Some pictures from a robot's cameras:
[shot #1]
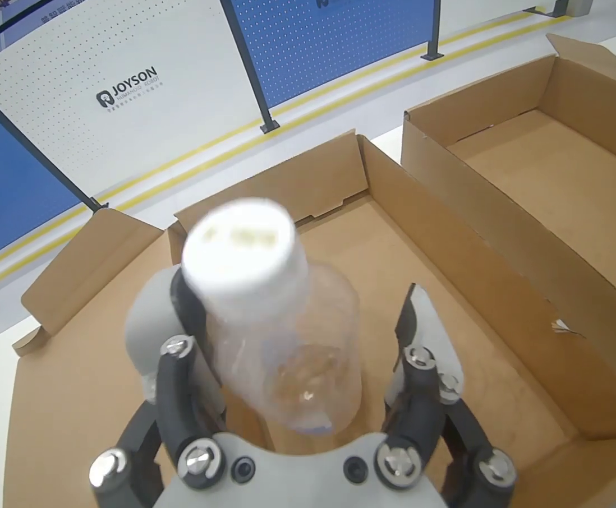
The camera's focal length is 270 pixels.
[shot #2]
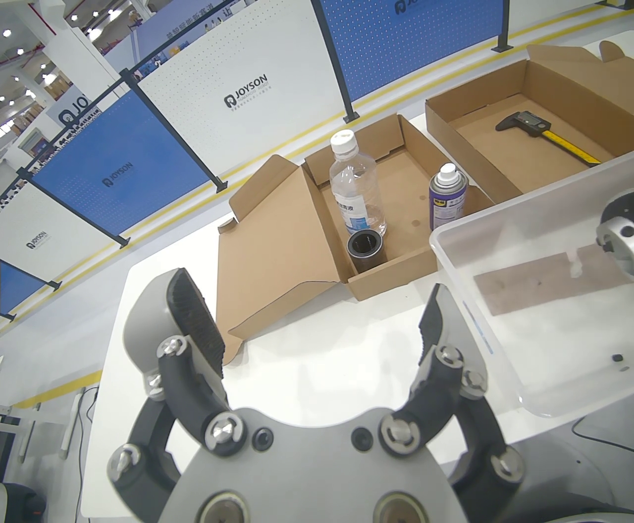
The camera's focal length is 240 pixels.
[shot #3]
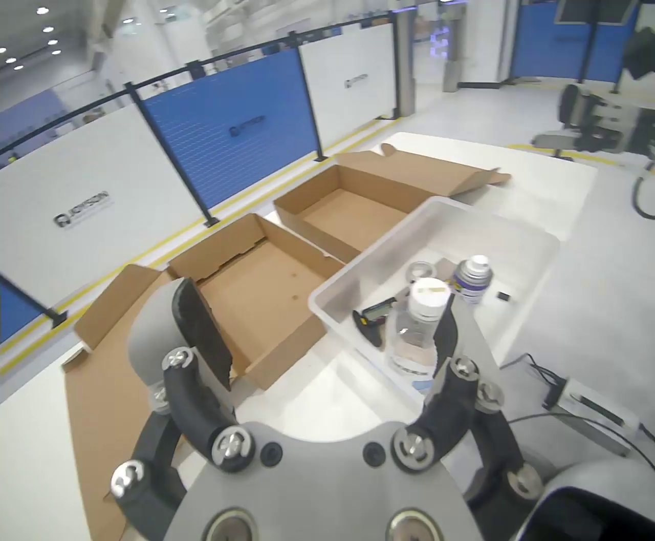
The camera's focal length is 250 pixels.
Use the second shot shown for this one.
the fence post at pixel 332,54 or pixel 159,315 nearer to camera pixel 159,315
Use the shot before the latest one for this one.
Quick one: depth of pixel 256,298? 40.8 centimeters
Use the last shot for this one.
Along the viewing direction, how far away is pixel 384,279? 42.7 centimeters
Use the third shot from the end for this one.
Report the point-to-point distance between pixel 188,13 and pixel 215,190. 100.4 centimeters
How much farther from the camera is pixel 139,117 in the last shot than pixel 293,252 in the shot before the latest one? 129.8 centimeters
